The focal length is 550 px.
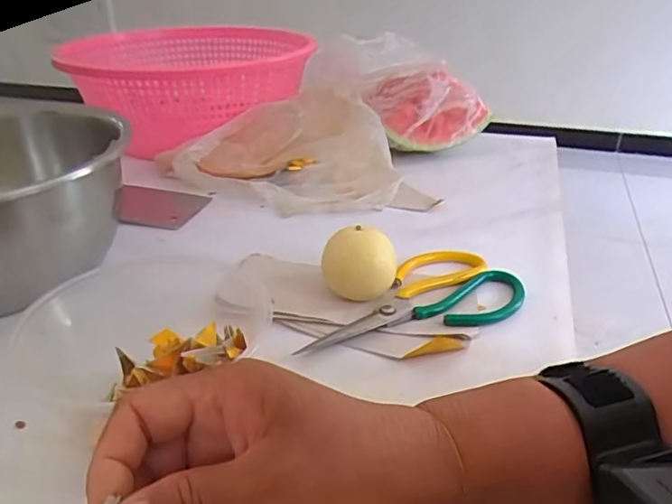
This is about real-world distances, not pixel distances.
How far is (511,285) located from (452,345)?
105 millimetres

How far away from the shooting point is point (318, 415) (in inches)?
7.92

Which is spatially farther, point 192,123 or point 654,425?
point 192,123

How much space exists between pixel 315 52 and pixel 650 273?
3.198 ft

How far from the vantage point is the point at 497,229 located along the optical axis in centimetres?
57.3

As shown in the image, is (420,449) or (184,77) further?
(184,77)

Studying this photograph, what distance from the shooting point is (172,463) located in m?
0.215

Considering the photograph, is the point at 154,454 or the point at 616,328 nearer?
the point at 154,454

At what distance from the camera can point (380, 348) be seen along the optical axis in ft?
1.336

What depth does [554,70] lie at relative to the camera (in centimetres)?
109.4

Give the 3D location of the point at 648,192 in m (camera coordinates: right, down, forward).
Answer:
(0.758, -0.143, 1.329)

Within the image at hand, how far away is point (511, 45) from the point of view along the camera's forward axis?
0.953 metres

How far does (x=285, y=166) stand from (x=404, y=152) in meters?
0.158

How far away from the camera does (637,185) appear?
1.343 m

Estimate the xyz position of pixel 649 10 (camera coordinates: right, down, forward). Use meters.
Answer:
(0.658, -0.507, 1.150)

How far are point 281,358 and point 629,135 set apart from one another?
125.1 cm

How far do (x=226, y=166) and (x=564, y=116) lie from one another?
88.2 cm

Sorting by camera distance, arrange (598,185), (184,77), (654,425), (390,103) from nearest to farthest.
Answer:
(654,425), (184,77), (390,103), (598,185)

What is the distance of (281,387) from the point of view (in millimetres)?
208

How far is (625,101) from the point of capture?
125.8 centimetres

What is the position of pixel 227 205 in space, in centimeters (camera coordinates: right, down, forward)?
(-11.9, -5.1, 60.0)

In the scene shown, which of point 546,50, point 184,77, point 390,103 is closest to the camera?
point 184,77

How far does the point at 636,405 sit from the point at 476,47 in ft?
2.495
